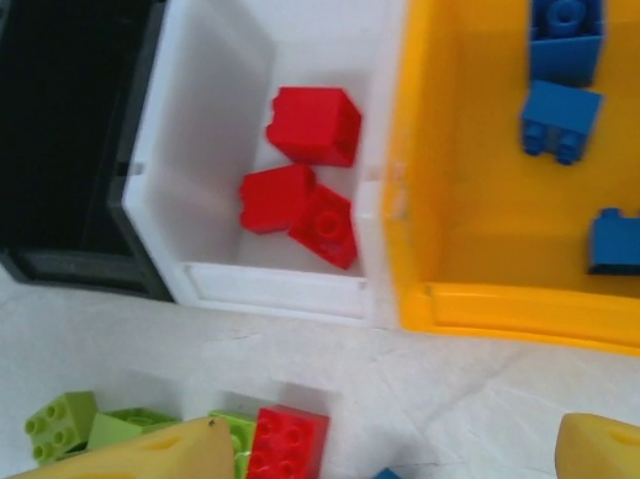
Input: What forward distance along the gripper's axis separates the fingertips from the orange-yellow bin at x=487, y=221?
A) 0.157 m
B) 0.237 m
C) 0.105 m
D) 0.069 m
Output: A)
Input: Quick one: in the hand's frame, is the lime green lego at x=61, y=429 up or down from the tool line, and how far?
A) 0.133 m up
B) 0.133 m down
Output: B)
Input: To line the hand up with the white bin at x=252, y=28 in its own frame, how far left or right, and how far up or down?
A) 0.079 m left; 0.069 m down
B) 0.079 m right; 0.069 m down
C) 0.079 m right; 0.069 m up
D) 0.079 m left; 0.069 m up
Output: D)
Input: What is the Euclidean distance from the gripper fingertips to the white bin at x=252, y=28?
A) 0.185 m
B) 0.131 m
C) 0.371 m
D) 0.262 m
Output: D)
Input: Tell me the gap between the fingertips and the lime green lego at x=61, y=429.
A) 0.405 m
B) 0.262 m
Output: B)
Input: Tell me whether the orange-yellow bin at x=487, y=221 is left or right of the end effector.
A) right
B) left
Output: A)
